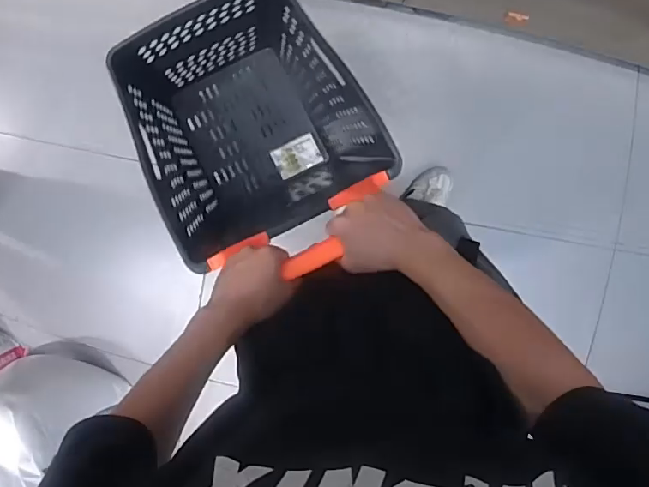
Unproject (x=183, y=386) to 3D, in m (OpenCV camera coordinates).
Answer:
(-0.137, 0.145, 0.501)

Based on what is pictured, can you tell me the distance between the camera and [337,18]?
1.400m

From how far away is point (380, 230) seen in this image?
1.884ft

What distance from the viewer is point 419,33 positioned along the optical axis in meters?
1.389

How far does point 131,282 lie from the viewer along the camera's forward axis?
1620 millimetres

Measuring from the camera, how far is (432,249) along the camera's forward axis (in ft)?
1.791

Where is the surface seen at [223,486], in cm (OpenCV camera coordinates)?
(-5.5, 14.1, 27.8)

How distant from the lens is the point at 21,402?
1.164 metres

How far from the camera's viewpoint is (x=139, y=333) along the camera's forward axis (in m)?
1.660

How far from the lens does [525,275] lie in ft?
5.007

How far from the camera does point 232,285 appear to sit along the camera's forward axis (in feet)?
1.851
